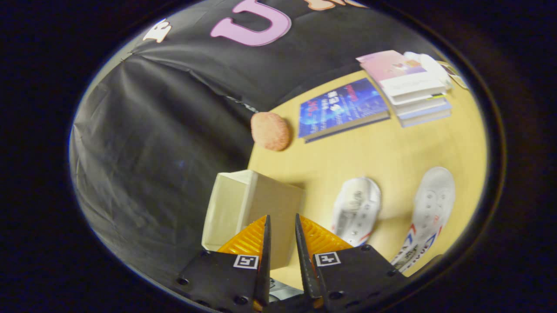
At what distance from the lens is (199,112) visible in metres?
0.598

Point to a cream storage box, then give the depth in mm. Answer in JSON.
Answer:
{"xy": [252, 208], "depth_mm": 237}

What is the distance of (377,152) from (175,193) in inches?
30.68

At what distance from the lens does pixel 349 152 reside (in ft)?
1.018

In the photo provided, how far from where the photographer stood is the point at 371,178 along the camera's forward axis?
0.250 metres

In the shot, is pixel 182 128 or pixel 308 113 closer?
pixel 308 113

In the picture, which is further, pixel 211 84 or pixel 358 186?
pixel 211 84

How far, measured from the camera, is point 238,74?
558 millimetres

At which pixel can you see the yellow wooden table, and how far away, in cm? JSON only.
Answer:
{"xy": [383, 148], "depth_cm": 25.0}

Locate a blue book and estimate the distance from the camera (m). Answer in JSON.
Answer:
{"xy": [341, 108], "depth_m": 0.334}

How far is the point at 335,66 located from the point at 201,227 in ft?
3.596

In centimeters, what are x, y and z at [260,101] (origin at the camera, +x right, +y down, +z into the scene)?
(-12.5, -39.9, 74.3)

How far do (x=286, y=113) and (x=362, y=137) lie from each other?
37.1cm

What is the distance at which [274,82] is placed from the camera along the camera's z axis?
0.605 meters

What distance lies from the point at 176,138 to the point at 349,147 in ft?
2.282

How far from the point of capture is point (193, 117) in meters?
0.584

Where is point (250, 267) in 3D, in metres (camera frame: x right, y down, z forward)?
(-0.017, 0.065, 0.055)

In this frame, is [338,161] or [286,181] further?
[286,181]

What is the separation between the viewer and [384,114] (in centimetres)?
25.0

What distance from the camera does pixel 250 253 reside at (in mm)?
74
